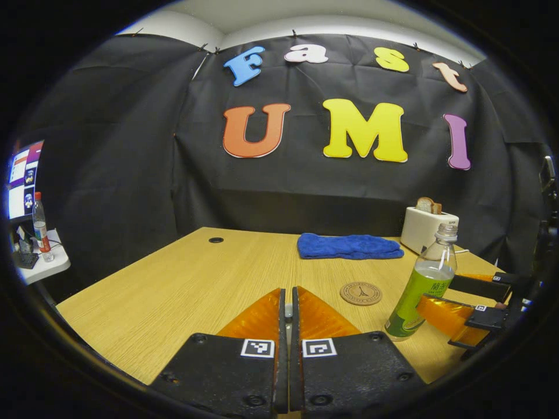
Q: Can you tell how far the wooden table located at (176, 291) is from the camera, in inches? Answer in a sentence.
A: I'd say 11.8 inches.
Q: depth from camera for the round coaster located at (361, 294)
(Unit: inches) Tell me briefly.
A: About 12.2 inches from the camera.
Q: camera to point (259, 326) distance pls
(Unit: inches) Tell me briefly.
A: Roughly 3.5 inches.
